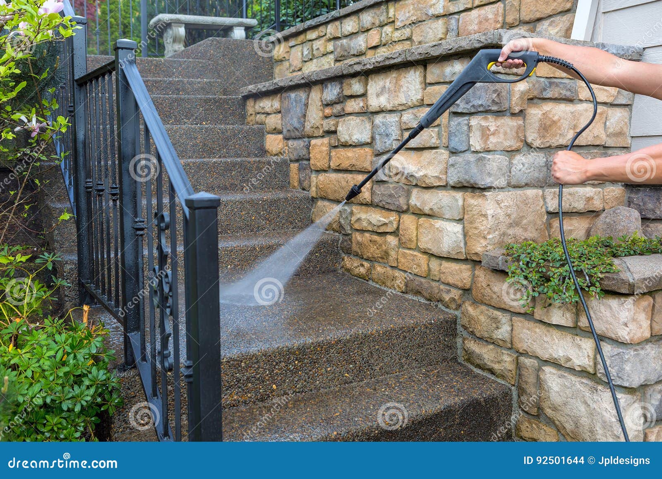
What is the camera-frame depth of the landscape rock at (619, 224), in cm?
235.9
